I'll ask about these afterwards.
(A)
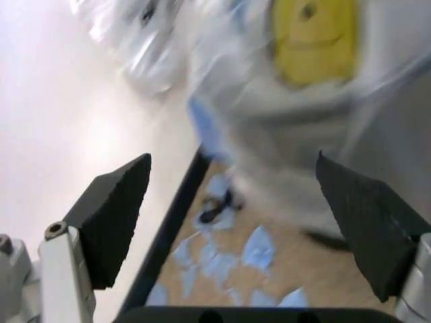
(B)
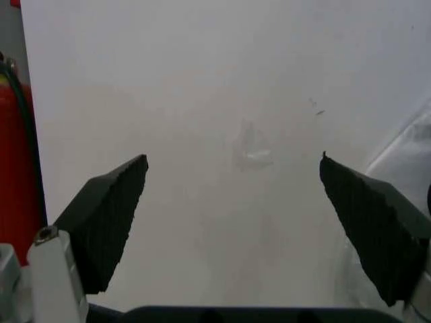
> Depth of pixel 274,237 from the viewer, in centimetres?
42.4
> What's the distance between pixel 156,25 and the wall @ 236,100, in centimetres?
16.7
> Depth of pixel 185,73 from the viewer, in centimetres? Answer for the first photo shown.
48.3
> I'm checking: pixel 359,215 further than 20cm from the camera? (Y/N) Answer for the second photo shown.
N
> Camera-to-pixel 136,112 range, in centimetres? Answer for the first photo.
41.2
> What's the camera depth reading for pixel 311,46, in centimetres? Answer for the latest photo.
34.8
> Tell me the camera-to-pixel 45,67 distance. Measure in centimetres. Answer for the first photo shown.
30.7
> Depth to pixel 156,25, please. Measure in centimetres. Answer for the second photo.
37.0
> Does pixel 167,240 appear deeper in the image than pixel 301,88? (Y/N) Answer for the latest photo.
Y
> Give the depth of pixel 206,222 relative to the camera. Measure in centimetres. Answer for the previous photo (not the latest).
48.2
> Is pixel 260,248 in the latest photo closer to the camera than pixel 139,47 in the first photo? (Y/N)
N
